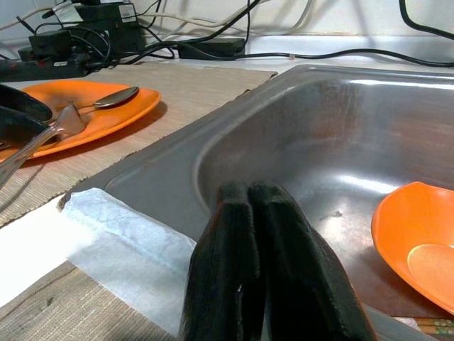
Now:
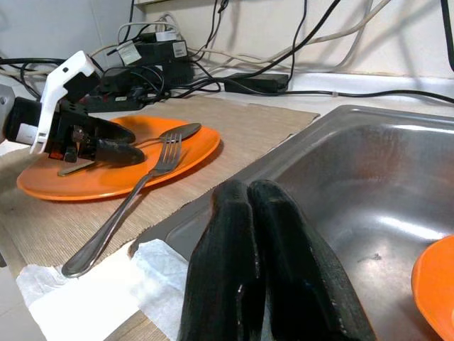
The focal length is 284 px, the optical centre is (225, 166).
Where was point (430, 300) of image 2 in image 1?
[388, 245]
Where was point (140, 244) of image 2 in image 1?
[73, 195]
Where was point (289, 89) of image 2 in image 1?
[245, 52]
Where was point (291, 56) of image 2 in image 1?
[246, 16]
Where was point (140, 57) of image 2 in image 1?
[81, 20]
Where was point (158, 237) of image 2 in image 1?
[96, 186]
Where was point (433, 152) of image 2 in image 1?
[388, 106]
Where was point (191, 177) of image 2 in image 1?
[139, 130]
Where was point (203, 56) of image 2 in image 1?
[154, 22]
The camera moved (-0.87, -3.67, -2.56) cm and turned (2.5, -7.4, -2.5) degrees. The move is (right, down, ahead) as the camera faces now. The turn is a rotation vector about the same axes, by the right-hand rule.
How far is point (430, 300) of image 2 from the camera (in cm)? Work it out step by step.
Same point in image 1: (388, 245)
Lens distortion: small
With the camera's turn undone = (388, 245) rotated by (-2.5, 7.4, 2.5) degrees = (439, 275)
Parallax in y = 275 - 300 = -25 px
Pixels from centre = 275 - 166 = 109 px
Depth = (focal length * move down - pixels from centre * move ahead) / parallax = (284 * (-3.67) - 109 * (-2.56)) / (-25) = (-1042.28 - (-279.04)) / (-25) = -763.24 / (-25) = 30.5 cm
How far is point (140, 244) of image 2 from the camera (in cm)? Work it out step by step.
Same point in image 1: (73, 195)
Lens distortion: small
With the camera's turn undone = (73, 195) rotated by (-2.5, 7.4, 2.5) degrees = (115, 200)
Parallax in y = 200 - 244 = -44 px
Pixels from centre = 200 - 166 = 34 px
Depth = (focal length * move down - pixels from centre * move ahead) / parallax = (284 * (-3.67) - 34 * (-2.56)) / (-44) = (-1042.28 - (-87.04)) / (-44) = -955.24 / (-44) = 21.7 cm
